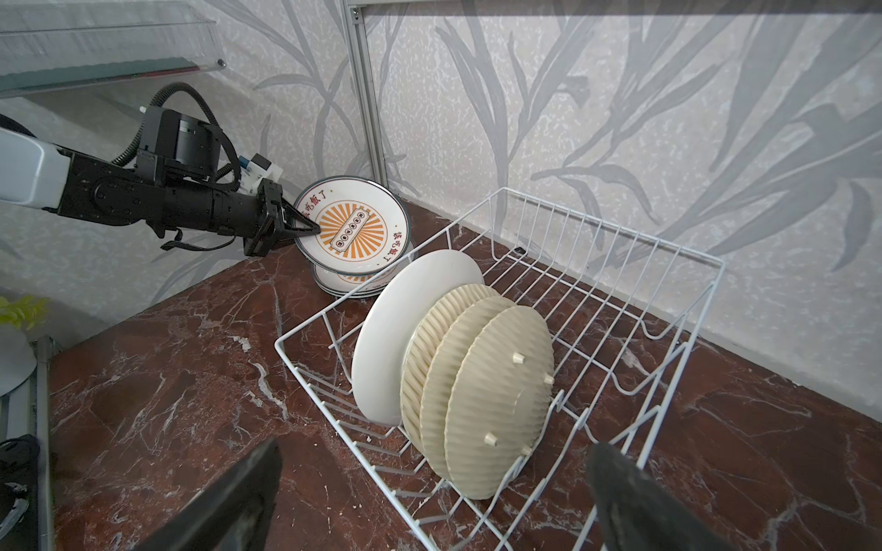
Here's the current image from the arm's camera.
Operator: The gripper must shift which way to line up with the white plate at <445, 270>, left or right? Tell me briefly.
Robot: My answer: right.
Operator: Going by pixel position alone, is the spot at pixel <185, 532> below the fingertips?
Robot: Yes.
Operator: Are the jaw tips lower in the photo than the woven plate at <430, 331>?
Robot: Yes.
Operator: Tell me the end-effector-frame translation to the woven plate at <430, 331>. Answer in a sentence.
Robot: Using the gripper's own axes, the move from the fingertips to the woven plate at <430, 331> is 3 mm left, 81 mm down and 171 mm forward.
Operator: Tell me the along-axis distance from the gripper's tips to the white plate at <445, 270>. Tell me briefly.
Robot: 230 mm more.
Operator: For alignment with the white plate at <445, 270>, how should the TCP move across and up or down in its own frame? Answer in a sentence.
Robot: It's 13 mm right and 50 mm down in the gripper's frame.
